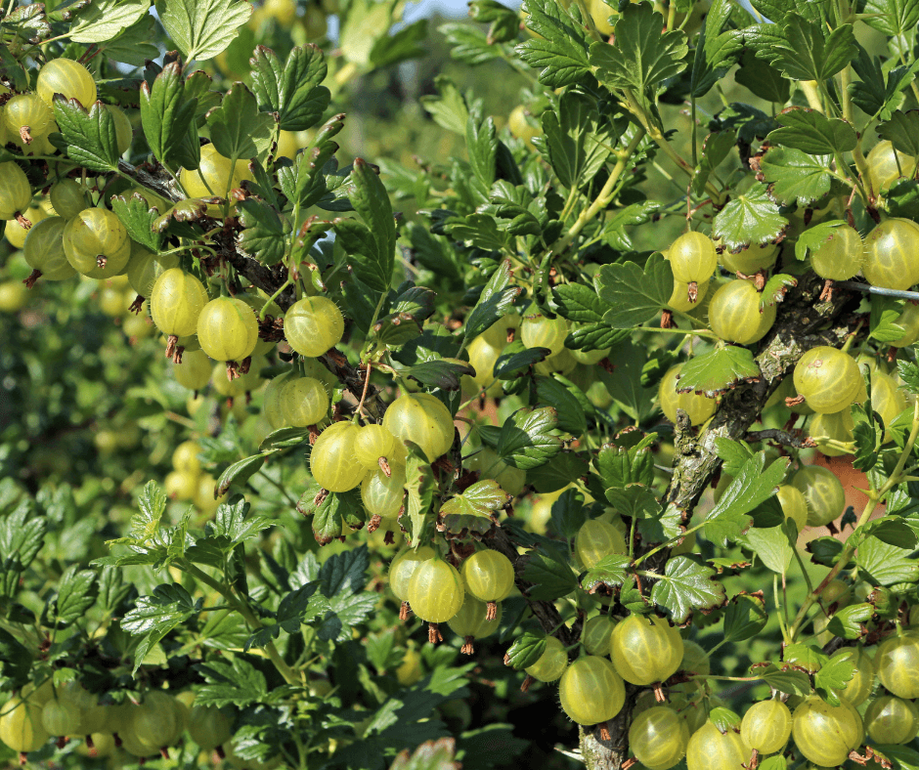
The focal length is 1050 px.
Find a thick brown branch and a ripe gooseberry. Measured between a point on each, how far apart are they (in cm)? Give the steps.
Thick brown branch: at (753, 397), depth ≈ 40.5 cm
Ripe gooseberry: at (488, 578), depth ≈ 35.6 cm
Difference across the image ≈ 12.0 cm
Depth difference = 40.5 - 35.6 = 4.9 cm
Straight-line distance = √(difference across the image² + depth difference²) = √(12.0² + 4.9²) = 13.0 cm
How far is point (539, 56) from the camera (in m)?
0.393
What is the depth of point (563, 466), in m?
0.404
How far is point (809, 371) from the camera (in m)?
0.387
